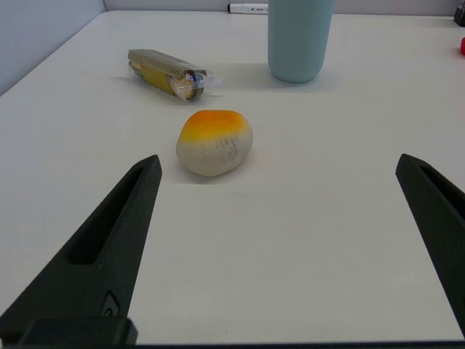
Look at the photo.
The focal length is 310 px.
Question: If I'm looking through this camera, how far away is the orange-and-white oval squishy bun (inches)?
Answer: 9.4 in

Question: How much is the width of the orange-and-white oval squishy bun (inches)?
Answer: 2.4 in

